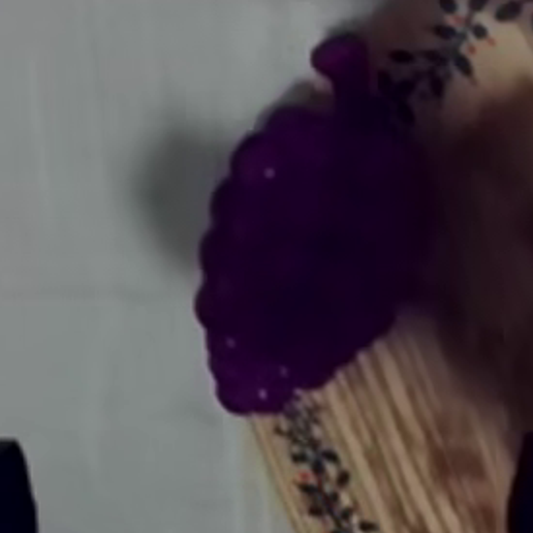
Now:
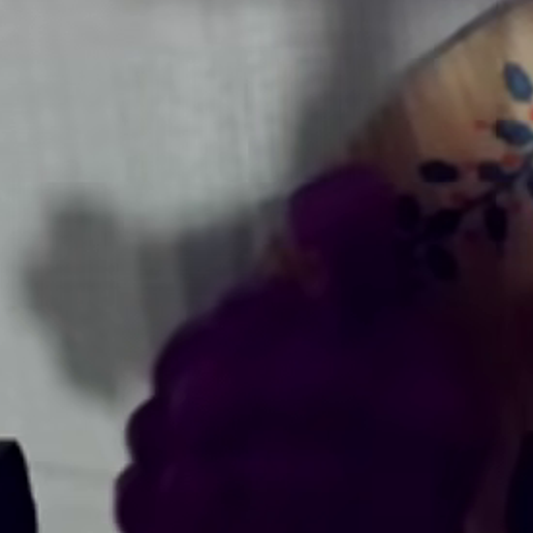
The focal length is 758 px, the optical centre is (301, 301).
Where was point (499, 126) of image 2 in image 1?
[437, 29]
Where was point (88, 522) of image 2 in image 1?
[159, 332]
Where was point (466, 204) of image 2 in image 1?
[418, 76]
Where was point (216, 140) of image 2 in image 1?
[266, 46]
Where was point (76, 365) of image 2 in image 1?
[163, 205]
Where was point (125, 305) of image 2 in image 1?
[201, 158]
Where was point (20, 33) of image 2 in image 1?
out of view
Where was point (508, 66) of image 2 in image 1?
out of view
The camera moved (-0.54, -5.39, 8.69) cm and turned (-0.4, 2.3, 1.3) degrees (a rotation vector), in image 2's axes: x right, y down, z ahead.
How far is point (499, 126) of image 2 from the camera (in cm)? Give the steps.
In image 1: (437, 29)
Lens distortion: too large to triangulate
Depth: about 13.3 cm
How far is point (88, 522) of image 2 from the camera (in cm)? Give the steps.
In image 1: (159, 332)
Lens distortion: too large to triangulate
Depth: about 21.1 cm
